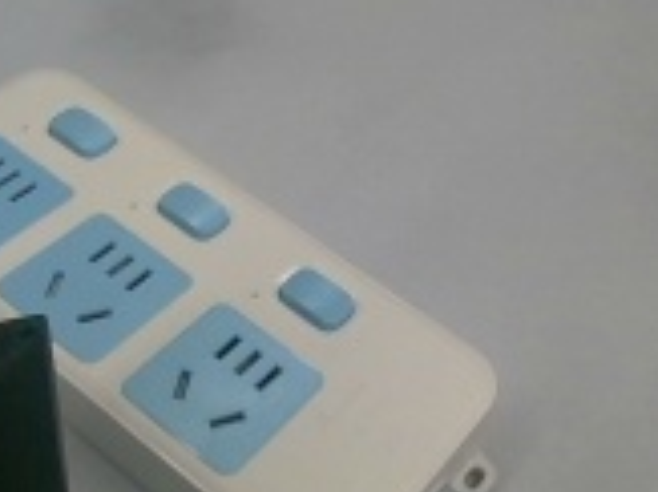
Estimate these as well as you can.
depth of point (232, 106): 306 mm
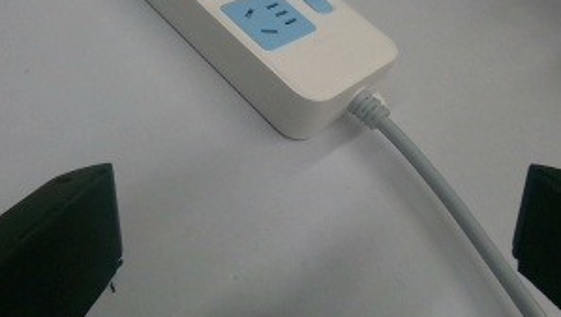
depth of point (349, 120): 203 mm
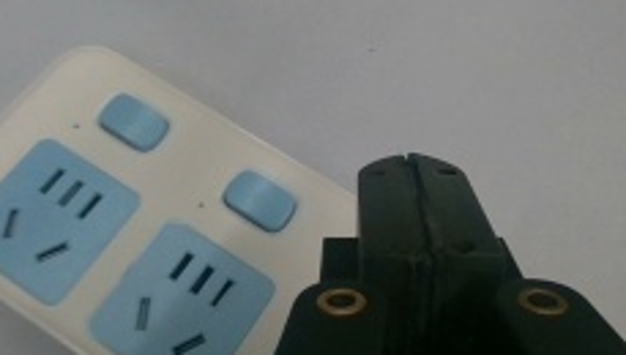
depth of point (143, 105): 169 mm
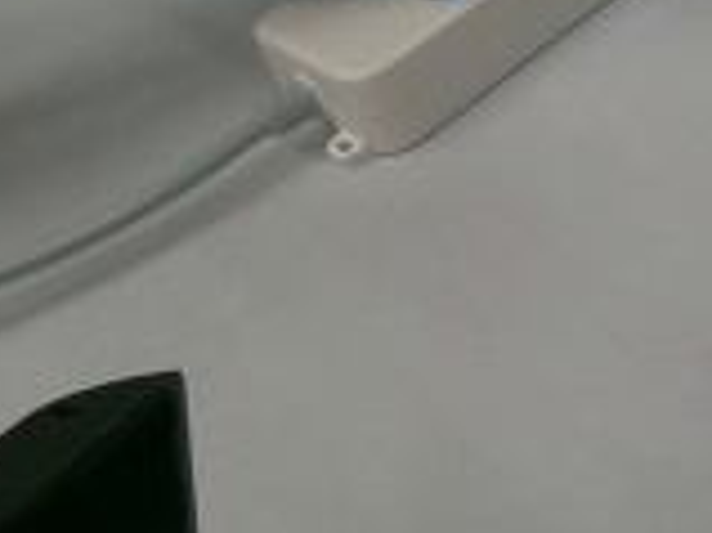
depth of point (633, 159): 251 mm
